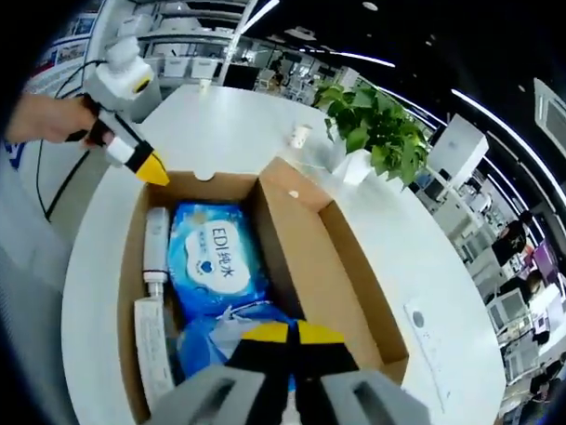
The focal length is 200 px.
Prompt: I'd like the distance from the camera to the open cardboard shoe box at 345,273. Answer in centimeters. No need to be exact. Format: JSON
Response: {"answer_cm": 28}

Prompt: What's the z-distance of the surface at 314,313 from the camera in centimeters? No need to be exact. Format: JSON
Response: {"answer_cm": 16}

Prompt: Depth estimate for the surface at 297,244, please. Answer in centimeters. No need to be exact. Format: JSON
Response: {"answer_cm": 22}

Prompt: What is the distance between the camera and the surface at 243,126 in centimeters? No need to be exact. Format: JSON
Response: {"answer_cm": 64}

